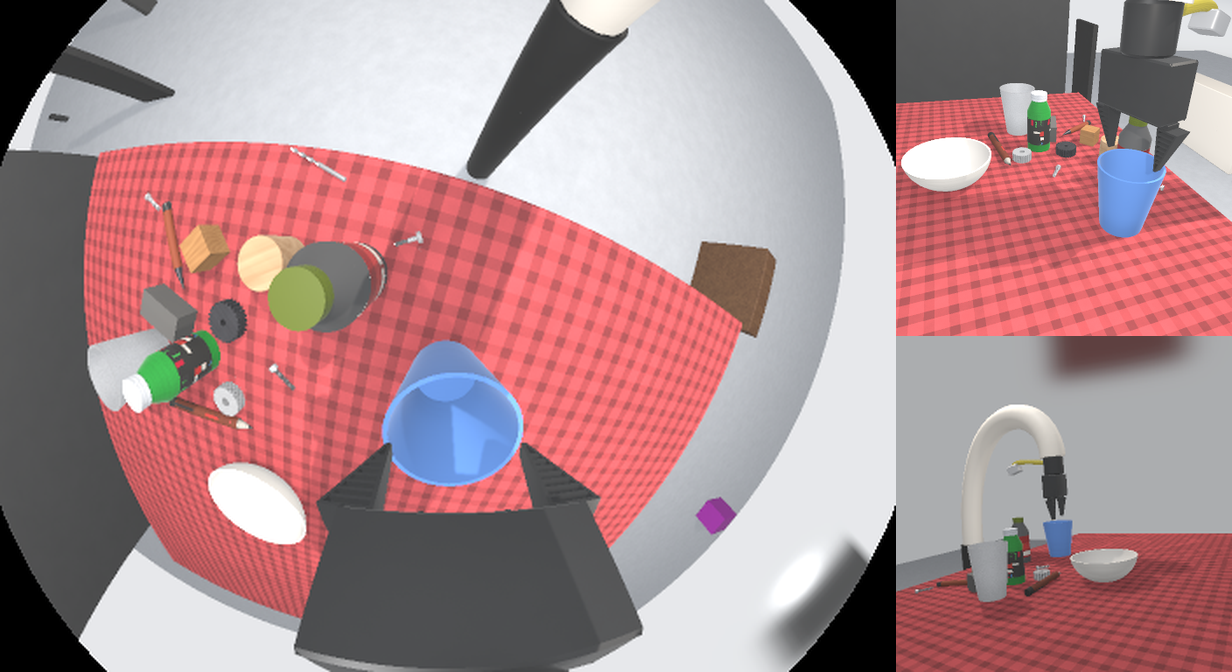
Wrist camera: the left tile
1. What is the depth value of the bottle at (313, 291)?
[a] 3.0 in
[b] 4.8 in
[b] 4.8 in
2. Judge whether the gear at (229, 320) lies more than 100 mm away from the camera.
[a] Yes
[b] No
[a] Yes
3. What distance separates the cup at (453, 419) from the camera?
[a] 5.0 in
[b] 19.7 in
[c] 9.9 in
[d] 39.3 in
[c] 9.9 in
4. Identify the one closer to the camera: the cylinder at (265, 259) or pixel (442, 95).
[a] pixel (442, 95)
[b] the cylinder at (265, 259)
[b] the cylinder at (265, 259)
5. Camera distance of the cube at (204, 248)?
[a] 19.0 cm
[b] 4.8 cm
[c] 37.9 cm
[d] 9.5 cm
[a] 19.0 cm
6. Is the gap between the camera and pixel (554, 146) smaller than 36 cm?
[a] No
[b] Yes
[a] No
